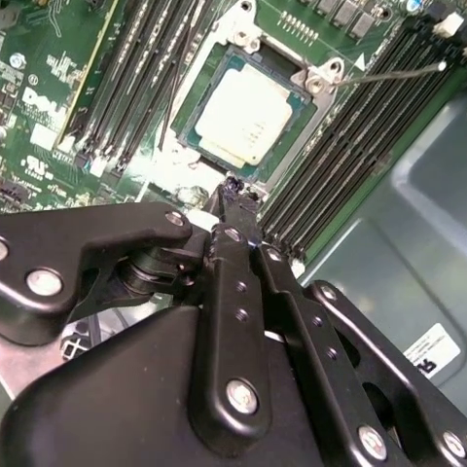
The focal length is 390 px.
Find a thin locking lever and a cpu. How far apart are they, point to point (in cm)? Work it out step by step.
Thin locking lever: pixel (388, 73), depth: about 20.1 cm
Cpu: pixel (247, 113), depth: about 20.7 cm
Gap across the image: about 7.7 cm
Depth gap = 20.7 - 20.1 = 0.6 cm
Distance = sqrt(gap across the image^2 + depth gap^2) = sqrt(7.7^2 + 0.6^2) = 7.7 cm
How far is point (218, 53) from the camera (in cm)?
20.0
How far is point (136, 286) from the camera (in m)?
0.11
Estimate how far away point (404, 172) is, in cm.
22.0
